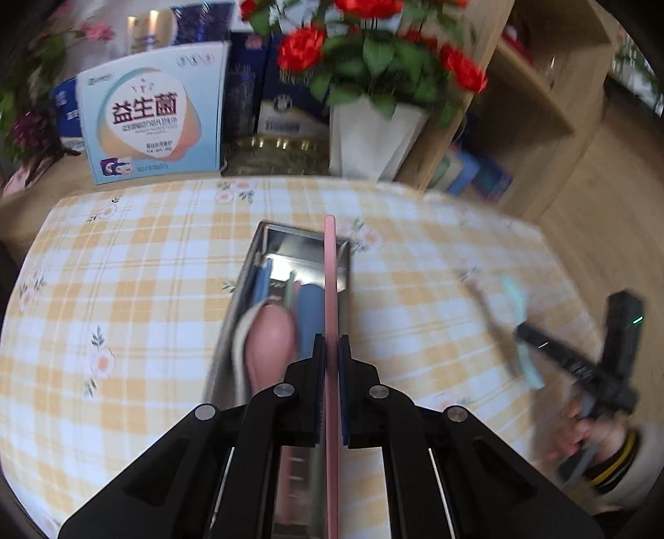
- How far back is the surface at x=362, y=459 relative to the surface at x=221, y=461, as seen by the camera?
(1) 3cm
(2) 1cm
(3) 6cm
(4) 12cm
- 4
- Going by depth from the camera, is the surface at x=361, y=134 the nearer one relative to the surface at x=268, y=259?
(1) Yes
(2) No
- 2
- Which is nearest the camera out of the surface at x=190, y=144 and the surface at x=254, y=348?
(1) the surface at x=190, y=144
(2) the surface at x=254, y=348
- 2
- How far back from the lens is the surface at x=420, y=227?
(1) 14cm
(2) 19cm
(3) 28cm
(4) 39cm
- 4
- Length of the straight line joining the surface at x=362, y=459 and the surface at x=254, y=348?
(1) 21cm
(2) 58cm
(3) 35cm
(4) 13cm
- 4
